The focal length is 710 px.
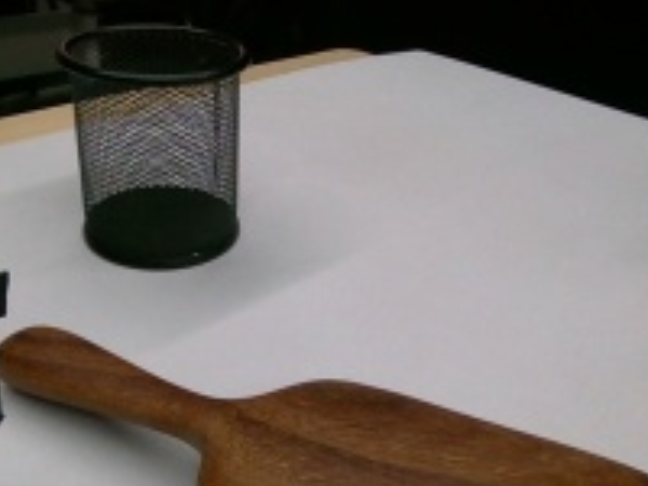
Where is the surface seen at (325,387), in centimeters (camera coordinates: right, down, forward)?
(0.0, 4.8, 23.2)

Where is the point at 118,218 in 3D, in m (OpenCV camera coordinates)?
(-0.100, -0.012, 0.338)

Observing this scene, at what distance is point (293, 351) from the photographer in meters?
0.30

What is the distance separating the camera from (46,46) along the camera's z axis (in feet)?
5.72

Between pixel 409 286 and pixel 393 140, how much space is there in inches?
7.61

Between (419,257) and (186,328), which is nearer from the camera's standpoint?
(186,328)

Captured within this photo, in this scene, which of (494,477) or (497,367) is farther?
(497,367)

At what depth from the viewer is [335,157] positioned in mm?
487

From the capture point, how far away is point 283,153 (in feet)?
1.58

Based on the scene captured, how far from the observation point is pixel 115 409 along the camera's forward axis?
0.23m

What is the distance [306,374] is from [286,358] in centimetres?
1.3

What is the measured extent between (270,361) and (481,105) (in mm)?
389

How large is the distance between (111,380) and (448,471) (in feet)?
0.39

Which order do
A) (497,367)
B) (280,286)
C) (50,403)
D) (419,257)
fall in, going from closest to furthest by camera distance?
(50,403) → (497,367) → (280,286) → (419,257)

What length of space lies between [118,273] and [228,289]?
5.6 cm

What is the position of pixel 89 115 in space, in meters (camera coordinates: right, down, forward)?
(-0.107, -0.058, 0.318)

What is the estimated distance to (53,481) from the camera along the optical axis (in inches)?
9.04

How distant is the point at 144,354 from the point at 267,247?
10.5 cm

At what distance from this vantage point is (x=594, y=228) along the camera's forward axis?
0.43 metres

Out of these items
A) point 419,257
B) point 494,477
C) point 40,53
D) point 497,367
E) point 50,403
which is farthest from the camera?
point 40,53

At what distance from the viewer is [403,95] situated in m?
0.61

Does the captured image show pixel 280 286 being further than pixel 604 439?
Yes

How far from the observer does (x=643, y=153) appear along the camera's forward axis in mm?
549
